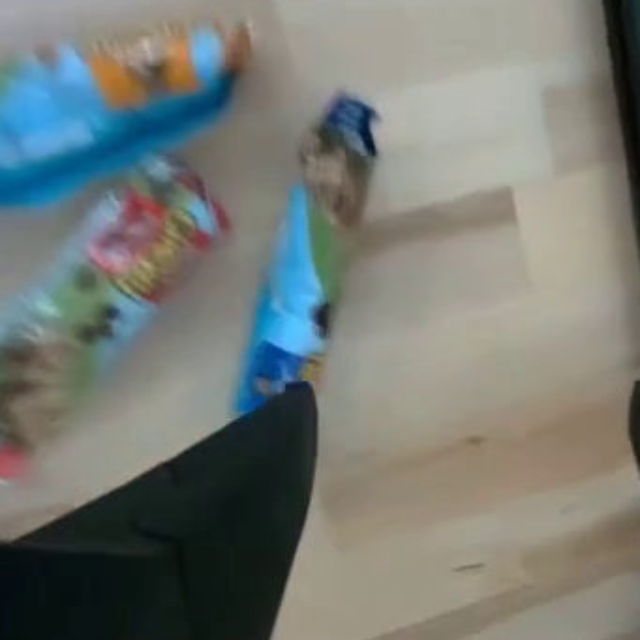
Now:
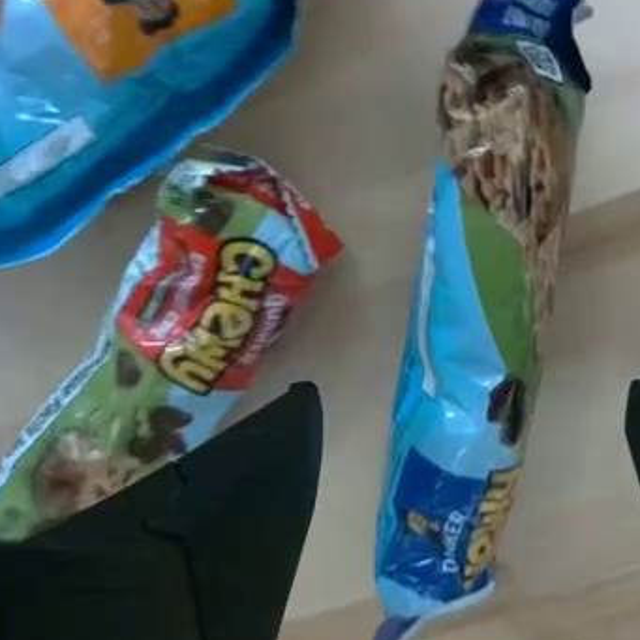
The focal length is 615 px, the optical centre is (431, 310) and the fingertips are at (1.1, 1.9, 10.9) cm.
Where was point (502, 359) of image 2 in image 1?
[321, 288]
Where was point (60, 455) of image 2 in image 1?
[20, 337]
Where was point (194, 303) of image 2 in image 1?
[143, 243]
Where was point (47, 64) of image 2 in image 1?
[78, 95]
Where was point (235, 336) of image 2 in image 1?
[166, 268]
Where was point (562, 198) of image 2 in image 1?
[357, 208]
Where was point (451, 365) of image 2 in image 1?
[291, 289]
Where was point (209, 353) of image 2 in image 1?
[148, 276]
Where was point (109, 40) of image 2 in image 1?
[122, 91]
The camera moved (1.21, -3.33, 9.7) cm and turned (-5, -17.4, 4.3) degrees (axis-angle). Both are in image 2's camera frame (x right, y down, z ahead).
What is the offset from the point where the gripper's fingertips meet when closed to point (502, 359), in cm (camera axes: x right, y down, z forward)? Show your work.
In image 1: (321, 288)
Lens distortion: small
With the camera's turn undone = (321, 288) rotated by (5, 17.4, -4.3) degrees = (506, 235)
Disparity in y = 235 - 359 = -124 px
Pixels from centre = 235 - 310 = -75 px
Depth = (focal length * move down - pixels from centre * move ahead) / disparity = (615 * (-3.33) - (-75) * 9.7) / (-124) = (-2047.95 - (-727.5)) / (-124) = -1320.45 / (-124) = 10.6 cm
Right of the camera = (x - centre x) * depth / focal length = (502 - 431) * 10.6 / 615 = 1.2 cm
Down from the camera = (y - centre y) * depth / focal length = (359 - 310) * 10.6 / 615 = 0.8 cm
From the fingertips = (right, down, depth) - fingertips = (1.2, 0.8, 10.6) - (1.1, 1.9, 10.9) = (0.1, -1.1, -0.3) cm
Between the fingers? maybe
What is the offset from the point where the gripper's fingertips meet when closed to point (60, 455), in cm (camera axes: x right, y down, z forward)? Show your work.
In image 1: (20, 337)
Lens distortion: small
With the camera's turn undone = (20, 337) rotated by (5, 17.4, -4.3) degrees = (252, 303)
Disparity in x = 252 - 60 = 192 px
Pixels from centre = 252 - 431 = -179 px
Depth = (focal length * move right - pixels from centre * move ahead) / disparity = (615 * 1.21 - (-179) * 9.7) / 192 = (744.15 - (-1736.3)) / 192 = 2480.45 / 192 = 12.9 cm
Right of the camera = (x - centre x) * depth / focal length = (60 - 431) * 12.9 / 615 = -7.8 cm
Down from the camera = (y - centre y) * depth / focal length = (455 - 310) * 12.9 / 615 = 3.0 cm
From the fingertips = (right, down, depth) - fingertips = (-7.8, 3.0, 12.9) - (1.1, 1.9, 10.9) = (-8.9, 1.1, 2.0) cm
Between the fingers? no
